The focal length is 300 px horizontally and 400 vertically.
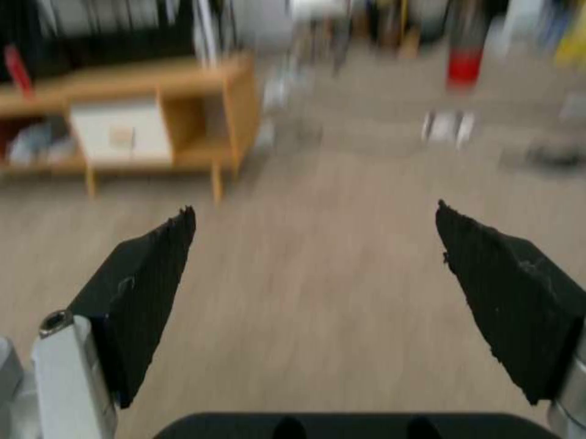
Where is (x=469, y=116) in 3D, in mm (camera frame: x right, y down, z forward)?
(955, -427, 1590)

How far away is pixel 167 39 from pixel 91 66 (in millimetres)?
435

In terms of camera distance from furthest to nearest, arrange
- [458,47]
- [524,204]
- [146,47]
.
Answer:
[458,47] > [146,47] > [524,204]

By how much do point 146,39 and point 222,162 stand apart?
1.990 ft

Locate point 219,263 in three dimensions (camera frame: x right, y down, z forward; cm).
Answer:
(-25.2, 10.8, 101.2)

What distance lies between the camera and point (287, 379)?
69.4 centimetres

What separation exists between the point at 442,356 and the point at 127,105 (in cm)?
127.1

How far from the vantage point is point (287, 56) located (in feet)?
9.993

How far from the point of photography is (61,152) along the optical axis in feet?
4.626

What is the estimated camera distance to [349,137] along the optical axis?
1.590 meters

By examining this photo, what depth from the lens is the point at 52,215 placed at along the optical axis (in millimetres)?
1400

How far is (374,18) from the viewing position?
2.841 m

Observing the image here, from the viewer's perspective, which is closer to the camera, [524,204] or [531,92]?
[524,204]

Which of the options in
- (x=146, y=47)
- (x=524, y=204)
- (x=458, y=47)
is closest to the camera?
(x=524, y=204)

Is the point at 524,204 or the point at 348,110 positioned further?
the point at 348,110

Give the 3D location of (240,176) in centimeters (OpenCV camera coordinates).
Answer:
(-25.6, -16.2, 143.1)

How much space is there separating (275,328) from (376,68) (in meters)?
2.163

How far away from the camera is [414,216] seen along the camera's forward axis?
3.466ft

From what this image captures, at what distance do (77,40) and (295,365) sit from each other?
154.1 cm

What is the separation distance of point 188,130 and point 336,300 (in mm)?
890

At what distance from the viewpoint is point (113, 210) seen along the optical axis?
1355 mm

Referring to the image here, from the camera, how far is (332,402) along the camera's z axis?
2.102 feet
